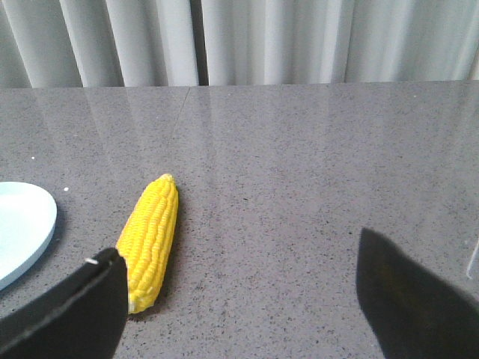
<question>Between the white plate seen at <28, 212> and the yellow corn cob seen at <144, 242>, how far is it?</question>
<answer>19.0 cm.</answer>
